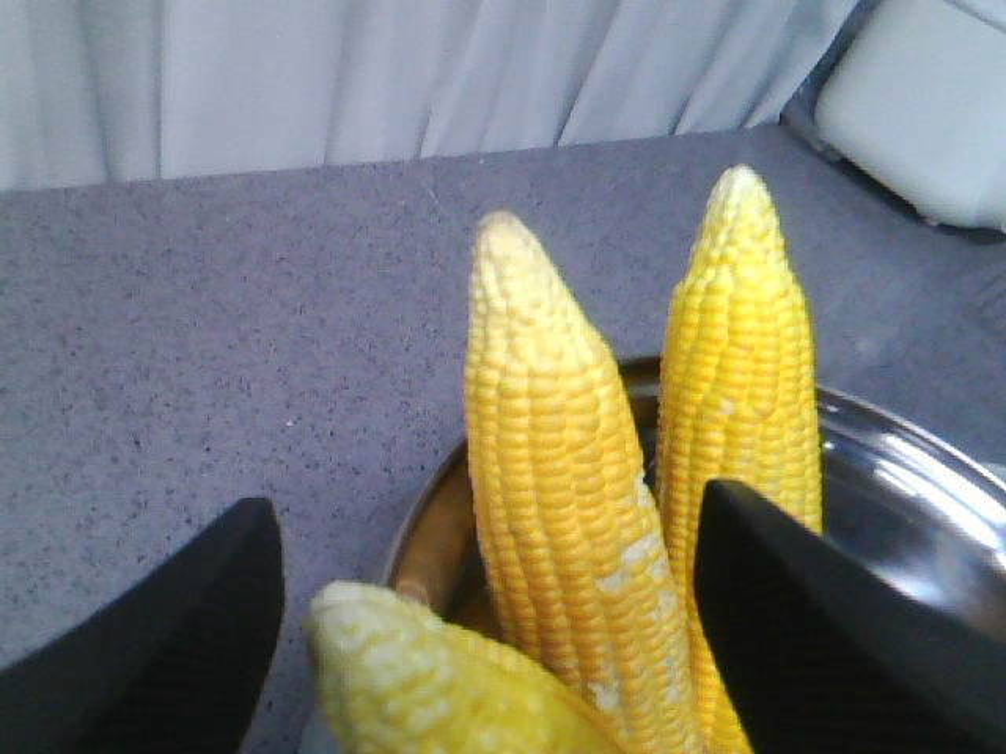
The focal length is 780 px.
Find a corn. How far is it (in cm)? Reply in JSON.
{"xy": [568, 519], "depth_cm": 18.2}
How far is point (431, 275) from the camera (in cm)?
48.2
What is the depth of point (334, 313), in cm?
43.7
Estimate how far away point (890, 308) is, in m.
0.60
